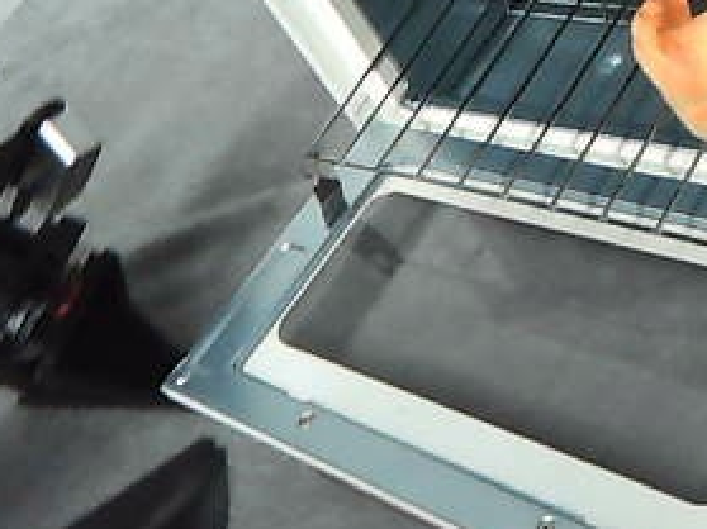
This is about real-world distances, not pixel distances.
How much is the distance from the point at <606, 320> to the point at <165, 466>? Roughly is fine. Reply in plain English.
The point at <165, 466> lies at a distance from the point at <606, 320> of about 0.37 meters.
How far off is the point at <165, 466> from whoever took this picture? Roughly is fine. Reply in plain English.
The distance between the lens and the point at <165, 466> is 0.12 meters.
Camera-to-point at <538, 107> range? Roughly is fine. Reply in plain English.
Measured from the camera, the point at <538, 107> is 0.51 meters away.
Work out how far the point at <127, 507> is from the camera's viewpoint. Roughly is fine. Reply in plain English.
From where the picture was taken, the point at <127, 507> is about 0.11 meters away.
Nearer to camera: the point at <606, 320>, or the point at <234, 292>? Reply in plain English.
Comparing the point at <606, 320> with the point at <234, 292>, the nearer to the camera is the point at <606, 320>.
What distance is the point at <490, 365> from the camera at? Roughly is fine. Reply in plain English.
The depth of the point at <490, 365> is 0.49 meters.
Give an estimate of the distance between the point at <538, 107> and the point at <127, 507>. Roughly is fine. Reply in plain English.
Measured point to point, the point at <538, 107> and the point at <127, 507> are 0.42 meters apart.
